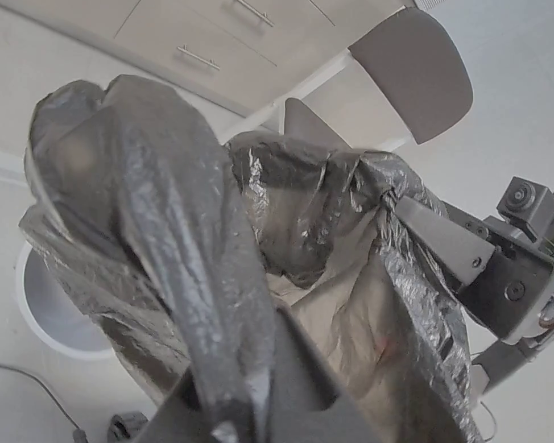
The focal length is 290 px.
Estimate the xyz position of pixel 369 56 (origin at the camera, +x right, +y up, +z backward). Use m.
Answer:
(0.204, 0.339, -0.546)

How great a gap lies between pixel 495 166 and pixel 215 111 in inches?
46.95

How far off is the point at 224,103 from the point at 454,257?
3.444 ft

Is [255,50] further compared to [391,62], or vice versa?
[255,50]

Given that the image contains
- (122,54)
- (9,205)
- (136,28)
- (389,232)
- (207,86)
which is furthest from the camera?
(207,86)

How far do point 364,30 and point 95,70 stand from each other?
31.89 inches

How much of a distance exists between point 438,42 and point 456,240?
0.591 metres

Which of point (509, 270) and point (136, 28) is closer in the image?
point (509, 270)

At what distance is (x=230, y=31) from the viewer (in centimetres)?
66.8

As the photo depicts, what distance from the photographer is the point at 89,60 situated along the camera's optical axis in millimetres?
669

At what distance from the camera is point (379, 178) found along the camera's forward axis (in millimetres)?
140

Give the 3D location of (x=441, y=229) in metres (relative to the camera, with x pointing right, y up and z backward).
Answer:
(0.084, -0.007, -0.144)

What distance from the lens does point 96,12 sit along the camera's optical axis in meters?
0.520

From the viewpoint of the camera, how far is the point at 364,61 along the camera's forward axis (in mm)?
559

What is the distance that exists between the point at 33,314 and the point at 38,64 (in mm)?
642

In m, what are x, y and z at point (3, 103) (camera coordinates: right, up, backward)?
(-0.641, 0.235, -0.478)

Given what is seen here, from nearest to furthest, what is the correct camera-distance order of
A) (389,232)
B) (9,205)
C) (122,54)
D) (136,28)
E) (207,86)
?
(389,232) < (9,205) < (136,28) < (122,54) < (207,86)

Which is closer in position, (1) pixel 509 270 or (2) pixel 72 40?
(1) pixel 509 270

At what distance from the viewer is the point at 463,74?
1.917 ft

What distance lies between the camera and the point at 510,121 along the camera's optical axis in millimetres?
1047

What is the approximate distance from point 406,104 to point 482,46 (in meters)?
0.890

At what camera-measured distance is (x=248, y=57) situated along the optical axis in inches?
30.49

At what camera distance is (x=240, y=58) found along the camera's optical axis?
2.543 feet
